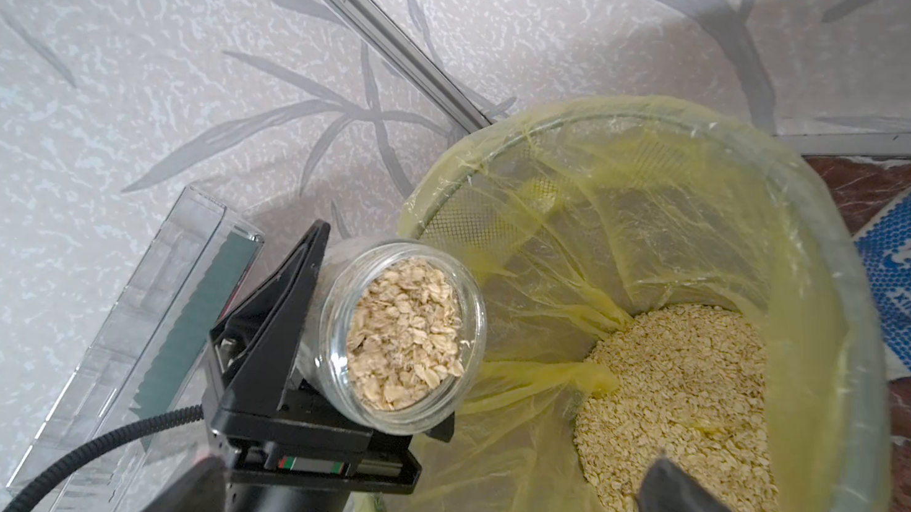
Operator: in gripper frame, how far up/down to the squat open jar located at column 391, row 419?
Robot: It's 0.054 m down.
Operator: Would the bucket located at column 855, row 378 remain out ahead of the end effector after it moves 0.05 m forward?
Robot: No.
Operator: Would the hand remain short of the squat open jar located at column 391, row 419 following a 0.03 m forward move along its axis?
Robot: Yes.
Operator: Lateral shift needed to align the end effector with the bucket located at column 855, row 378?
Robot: It comes to 0.129 m right.
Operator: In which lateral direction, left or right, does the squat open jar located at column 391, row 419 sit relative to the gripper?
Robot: Left for the squat open jar located at column 391, row 419.
